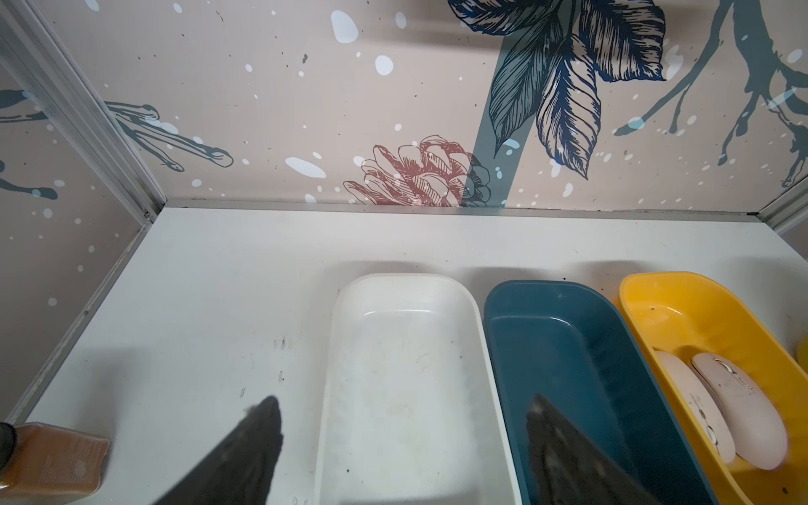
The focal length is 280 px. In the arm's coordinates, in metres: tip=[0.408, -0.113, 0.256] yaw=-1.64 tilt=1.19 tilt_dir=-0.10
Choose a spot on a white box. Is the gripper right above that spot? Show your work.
White box: at (406, 280)
Where the gripper would land: (379, 477)
Offset right in the image ≈ 0.021 m
Offset up in the image ≈ 0.177 m
Image right, in the arm's axes = (cos(yaw), sin(yaw)) = (cos(-1.64), sin(-1.64)) = (-0.069, -0.998)
Image up, in the arm's axes = (-sin(yaw), cos(yaw)) = (0.998, -0.069)
Move = offset right × image right + offset up × image up = 0.021 × (-0.069, -0.998) + 0.177 × (0.998, -0.069) = (0.175, -0.033) m
New position = tip + move = (0.408, -0.113) + (0.175, -0.033) = (0.583, -0.146) m
Length of the move = √(0.175² + (-0.033)²) = 0.178 m
Lined up (within 0.02 m)? 0.178 ≥ 0.02, so no
